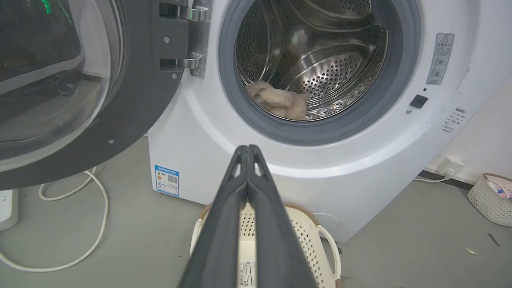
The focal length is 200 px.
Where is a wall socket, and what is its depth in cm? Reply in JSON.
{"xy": [450, 165], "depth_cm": 108.2}
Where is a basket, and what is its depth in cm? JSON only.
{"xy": [308, 228], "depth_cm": 53.3}
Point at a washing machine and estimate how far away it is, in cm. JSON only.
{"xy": [120, 67], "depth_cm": 28.8}
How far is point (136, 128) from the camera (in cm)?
36.1
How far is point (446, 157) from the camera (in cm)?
109.3
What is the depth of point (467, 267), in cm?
71.5
